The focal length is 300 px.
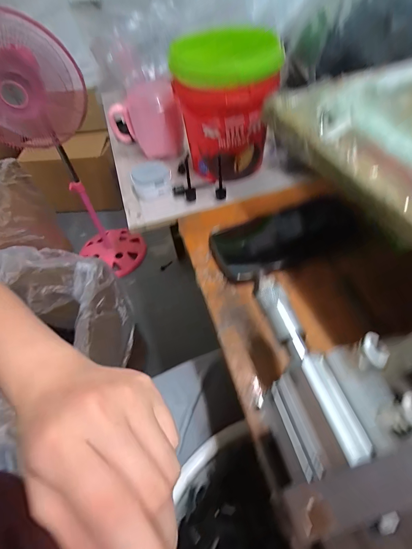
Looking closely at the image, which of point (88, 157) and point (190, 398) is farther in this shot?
point (88, 157)

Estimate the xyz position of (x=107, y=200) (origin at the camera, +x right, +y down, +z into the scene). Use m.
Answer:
(-0.537, -0.401, 1.640)

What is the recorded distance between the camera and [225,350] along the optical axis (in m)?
0.280

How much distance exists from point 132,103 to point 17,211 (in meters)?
0.880

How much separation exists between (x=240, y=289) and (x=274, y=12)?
0.411m

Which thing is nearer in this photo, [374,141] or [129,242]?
[374,141]

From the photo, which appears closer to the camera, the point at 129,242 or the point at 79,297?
the point at 79,297

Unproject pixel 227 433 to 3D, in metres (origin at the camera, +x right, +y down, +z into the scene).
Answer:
(0.028, 0.210, 0.397)

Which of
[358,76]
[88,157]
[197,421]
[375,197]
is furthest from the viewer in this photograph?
[88,157]

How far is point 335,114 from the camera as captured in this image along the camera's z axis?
237 mm

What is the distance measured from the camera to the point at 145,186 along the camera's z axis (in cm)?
42.0

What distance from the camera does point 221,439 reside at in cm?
39.6

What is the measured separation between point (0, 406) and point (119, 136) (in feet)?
1.669

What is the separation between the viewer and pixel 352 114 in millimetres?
228

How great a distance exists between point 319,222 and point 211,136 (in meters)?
0.194

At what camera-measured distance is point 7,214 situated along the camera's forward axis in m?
0.982

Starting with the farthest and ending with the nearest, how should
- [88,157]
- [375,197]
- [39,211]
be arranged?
1. [88,157]
2. [39,211]
3. [375,197]

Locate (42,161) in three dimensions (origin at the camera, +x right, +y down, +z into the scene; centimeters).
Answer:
(-74.6, -51.6, 137.1)

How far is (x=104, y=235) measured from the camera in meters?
1.386

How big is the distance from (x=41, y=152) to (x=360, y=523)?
151.8cm

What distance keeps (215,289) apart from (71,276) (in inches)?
20.15

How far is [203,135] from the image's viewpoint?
0.388 meters

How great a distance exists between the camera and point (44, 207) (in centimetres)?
112.5
